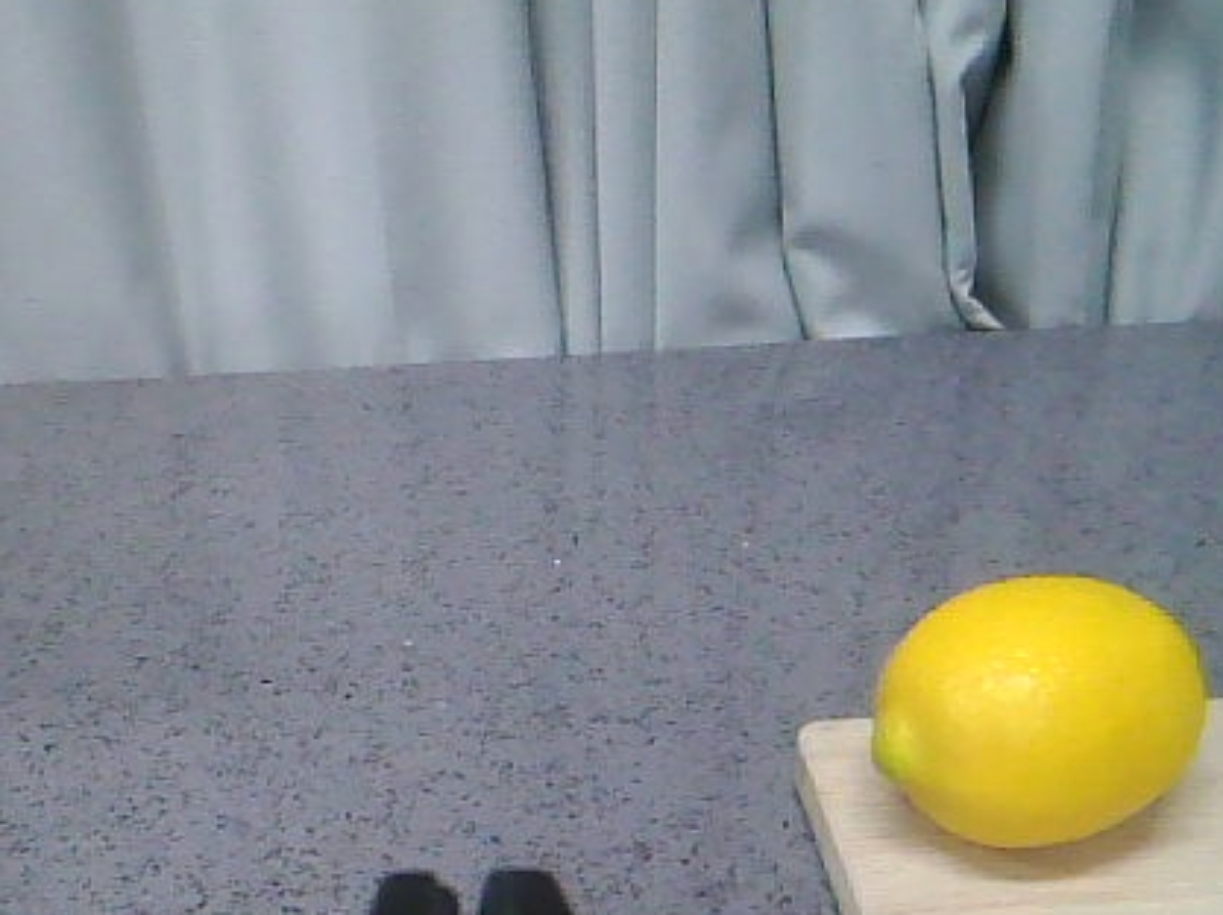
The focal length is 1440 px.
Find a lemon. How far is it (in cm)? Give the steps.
Location: (1039, 714)
Edge pixels: (875, 712), (1209, 712)
Span in pixels = 1209 - 875 = 334 px
Actual span ~ 7.9 cm
Depth = focal length * actual span / span in pixels = 1440 * 7.9 / 334 = 34.1 cm
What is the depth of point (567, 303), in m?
0.716
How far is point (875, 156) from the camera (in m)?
0.659
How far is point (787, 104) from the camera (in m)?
0.666
